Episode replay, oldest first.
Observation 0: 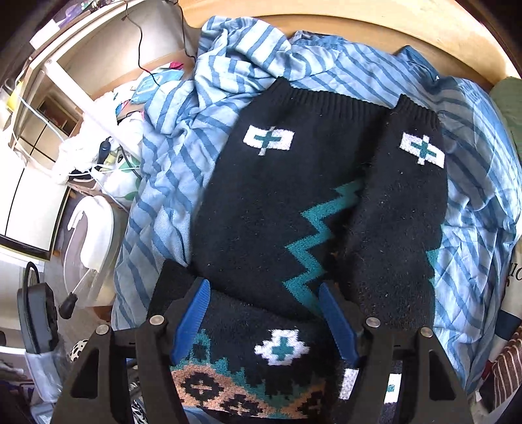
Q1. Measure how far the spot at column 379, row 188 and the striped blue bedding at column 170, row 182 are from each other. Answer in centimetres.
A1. 27.5 cm

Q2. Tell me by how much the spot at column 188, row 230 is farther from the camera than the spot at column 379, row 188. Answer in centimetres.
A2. 4.5 cm

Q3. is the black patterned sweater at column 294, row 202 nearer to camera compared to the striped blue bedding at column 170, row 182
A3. Yes

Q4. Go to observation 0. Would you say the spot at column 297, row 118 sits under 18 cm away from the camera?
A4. No

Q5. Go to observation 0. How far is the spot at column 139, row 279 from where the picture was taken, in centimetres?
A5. 23.6 cm

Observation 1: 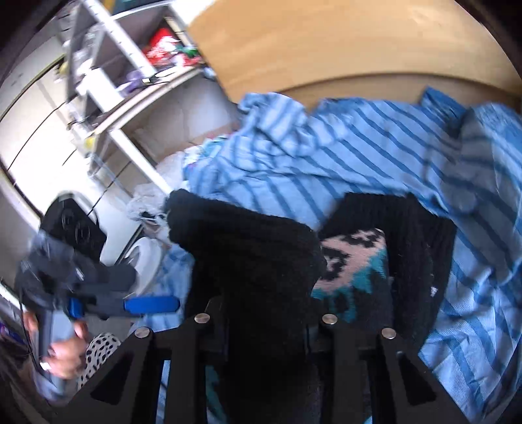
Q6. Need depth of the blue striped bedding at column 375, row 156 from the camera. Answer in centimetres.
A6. 28.4 cm

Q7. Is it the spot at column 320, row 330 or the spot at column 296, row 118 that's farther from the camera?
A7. The spot at column 296, row 118

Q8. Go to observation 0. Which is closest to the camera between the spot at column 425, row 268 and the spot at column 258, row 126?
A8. The spot at column 425, row 268

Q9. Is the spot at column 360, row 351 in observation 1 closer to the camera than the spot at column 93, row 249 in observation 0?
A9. Yes

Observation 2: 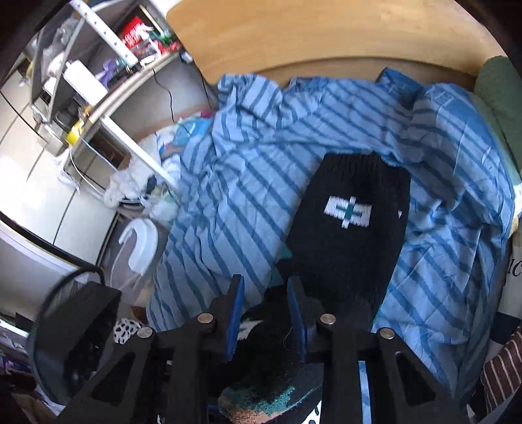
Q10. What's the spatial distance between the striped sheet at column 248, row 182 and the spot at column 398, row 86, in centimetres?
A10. 45.6 cm

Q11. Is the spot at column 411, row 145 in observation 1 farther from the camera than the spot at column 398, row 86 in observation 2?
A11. No

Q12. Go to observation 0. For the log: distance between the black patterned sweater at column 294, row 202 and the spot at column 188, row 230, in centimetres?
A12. 13.4 cm

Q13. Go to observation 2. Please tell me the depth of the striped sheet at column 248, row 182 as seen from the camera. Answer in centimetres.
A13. 39.6 cm

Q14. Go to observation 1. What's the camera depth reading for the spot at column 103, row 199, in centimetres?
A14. 107.5 cm

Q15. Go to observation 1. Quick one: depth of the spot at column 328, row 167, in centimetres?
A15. 31.2 cm

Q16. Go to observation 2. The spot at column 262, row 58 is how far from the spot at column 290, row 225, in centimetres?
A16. 45.0 cm

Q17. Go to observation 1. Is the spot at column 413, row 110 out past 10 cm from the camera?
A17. Yes

